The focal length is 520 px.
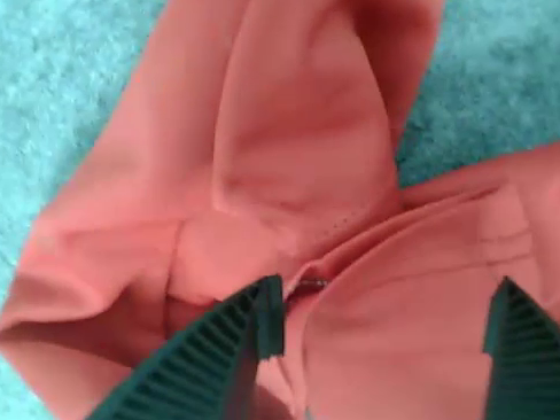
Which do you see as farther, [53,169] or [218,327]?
[53,169]

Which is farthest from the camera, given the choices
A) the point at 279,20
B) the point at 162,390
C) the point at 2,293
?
the point at 2,293

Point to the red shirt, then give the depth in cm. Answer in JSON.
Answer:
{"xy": [326, 156], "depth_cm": 15.3}

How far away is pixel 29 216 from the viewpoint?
0.627ft

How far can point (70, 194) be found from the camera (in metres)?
0.169

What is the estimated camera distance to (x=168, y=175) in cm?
15.8

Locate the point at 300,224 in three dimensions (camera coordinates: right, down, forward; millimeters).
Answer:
(6, 4, 158)

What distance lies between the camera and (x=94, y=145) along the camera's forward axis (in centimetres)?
16.9

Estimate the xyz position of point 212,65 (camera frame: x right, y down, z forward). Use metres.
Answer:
(-0.019, -0.040, 0.146)

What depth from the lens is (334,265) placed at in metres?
0.158

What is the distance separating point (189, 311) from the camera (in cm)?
19.0

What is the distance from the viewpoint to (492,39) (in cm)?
16.5

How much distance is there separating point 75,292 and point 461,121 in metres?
0.140

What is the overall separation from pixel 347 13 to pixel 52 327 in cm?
13.5

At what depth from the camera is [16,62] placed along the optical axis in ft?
0.581

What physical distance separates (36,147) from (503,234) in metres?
0.156

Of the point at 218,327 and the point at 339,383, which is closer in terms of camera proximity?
the point at 218,327
